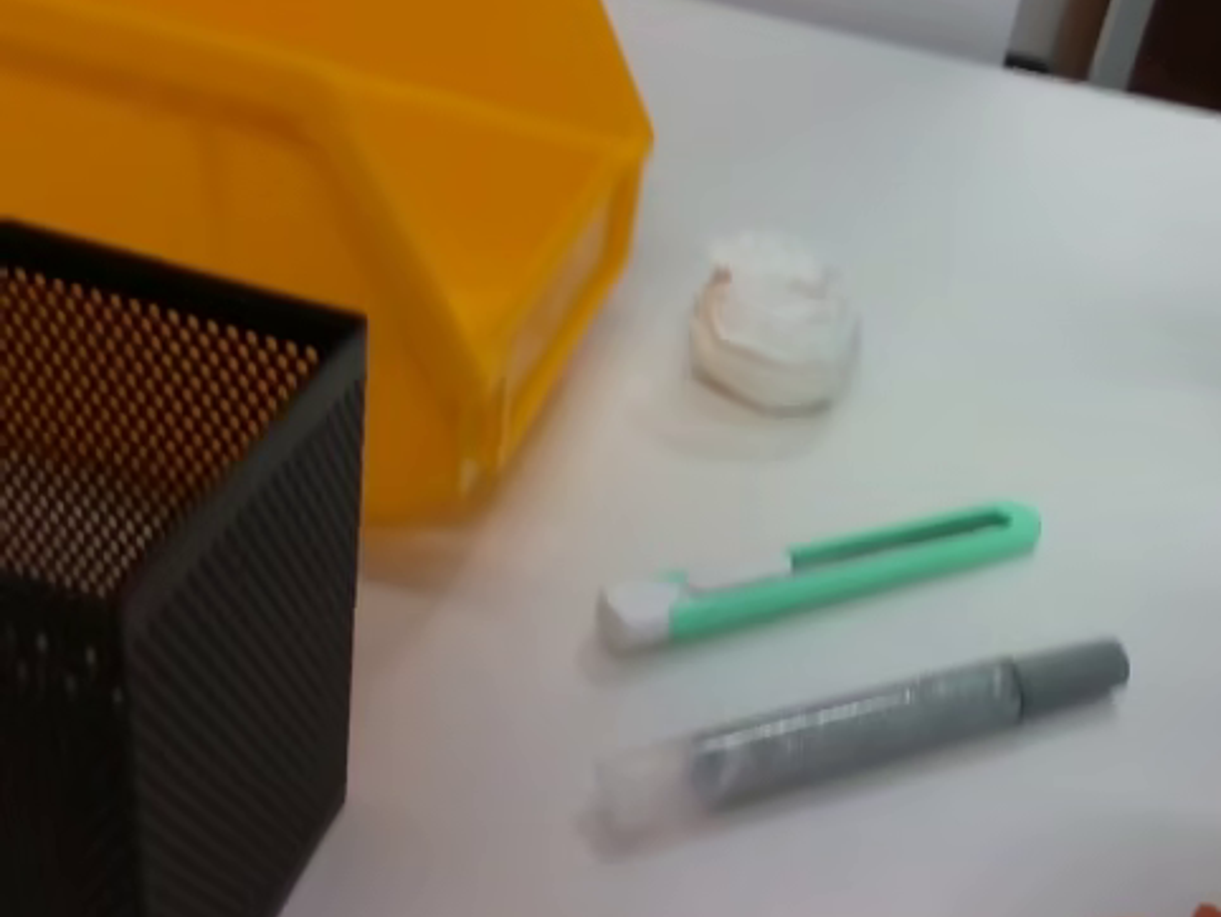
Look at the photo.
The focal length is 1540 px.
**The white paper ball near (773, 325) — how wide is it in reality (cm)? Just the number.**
5.0

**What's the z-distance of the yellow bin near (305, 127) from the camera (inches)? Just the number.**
11.7

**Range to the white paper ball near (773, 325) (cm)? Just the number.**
44.2

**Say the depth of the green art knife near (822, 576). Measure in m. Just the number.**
0.376

